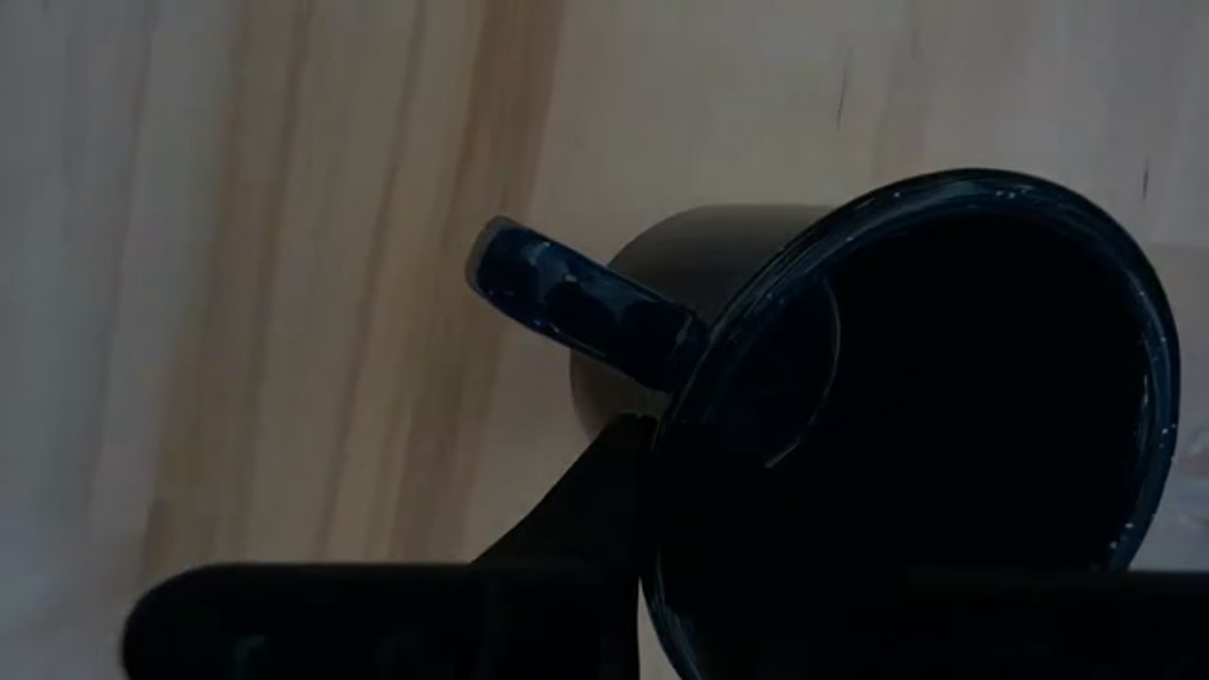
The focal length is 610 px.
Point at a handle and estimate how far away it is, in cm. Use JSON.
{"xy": [543, 284], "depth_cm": 9.6}
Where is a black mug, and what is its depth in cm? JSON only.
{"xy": [917, 422], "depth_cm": 13.3}
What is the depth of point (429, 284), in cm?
20.6
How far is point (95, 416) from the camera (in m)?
0.210
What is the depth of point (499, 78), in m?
0.203
